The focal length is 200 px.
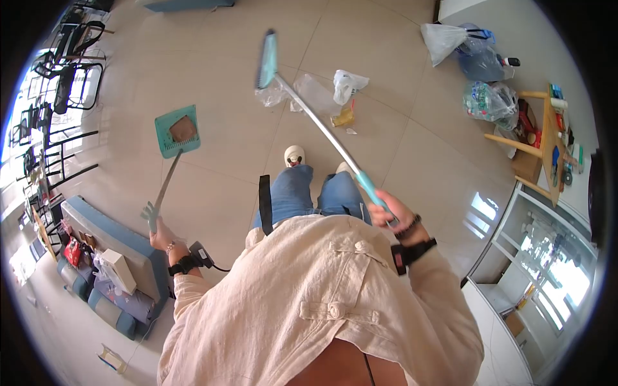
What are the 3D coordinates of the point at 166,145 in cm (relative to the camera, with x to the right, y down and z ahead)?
(-75.8, -30.3, 87.2)

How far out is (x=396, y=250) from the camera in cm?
36.0

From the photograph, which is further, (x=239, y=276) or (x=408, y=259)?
(x=408, y=259)

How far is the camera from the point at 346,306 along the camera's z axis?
0.539ft

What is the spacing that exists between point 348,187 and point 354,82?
2.089ft

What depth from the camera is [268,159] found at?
3.808 feet

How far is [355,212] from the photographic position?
0.564m

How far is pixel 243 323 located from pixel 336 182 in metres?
0.637

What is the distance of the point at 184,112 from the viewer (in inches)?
33.00

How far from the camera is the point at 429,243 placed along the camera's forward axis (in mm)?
341

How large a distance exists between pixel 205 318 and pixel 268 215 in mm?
290

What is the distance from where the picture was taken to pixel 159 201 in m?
0.464

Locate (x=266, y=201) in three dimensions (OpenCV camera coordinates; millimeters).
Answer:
(-92, 3, 480)

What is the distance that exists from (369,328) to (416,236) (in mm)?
278

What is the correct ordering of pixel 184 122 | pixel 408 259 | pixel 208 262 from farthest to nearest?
pixel 184 122
pixel 208 262
pixel 408 259

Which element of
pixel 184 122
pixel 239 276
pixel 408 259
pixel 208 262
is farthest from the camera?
pixel 184 122

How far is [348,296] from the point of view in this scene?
173 millimetres

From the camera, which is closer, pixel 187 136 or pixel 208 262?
pixel 208 262

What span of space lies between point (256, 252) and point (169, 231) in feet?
1.189

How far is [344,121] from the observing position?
3.379 feet

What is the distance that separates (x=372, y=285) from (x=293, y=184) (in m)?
0.555

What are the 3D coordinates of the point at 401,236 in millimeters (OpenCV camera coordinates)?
(207, 76, 378)
